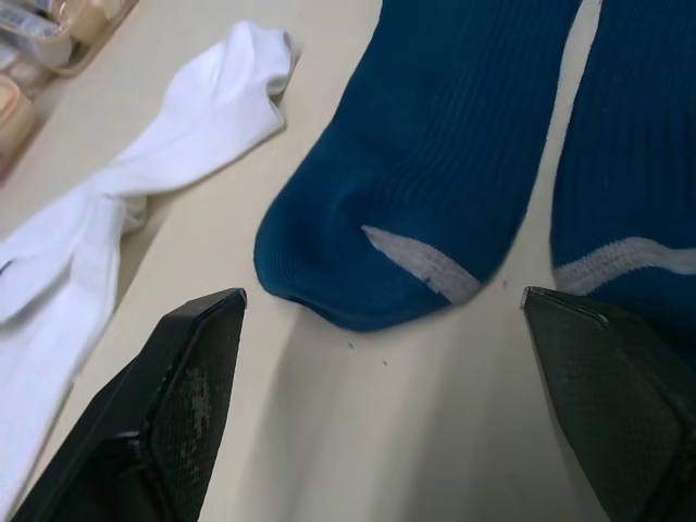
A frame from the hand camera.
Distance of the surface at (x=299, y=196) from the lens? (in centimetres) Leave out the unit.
13
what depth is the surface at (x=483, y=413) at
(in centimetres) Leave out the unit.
9
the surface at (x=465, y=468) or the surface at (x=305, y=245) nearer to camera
surface at (x=465, y=468)
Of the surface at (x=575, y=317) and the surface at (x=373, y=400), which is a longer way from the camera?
surface at (x=373, y=400)
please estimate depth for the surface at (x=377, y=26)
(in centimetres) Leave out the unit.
18
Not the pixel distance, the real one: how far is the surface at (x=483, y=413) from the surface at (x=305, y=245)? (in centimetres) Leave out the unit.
6
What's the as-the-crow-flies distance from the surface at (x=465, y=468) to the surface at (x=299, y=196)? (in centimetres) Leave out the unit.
9
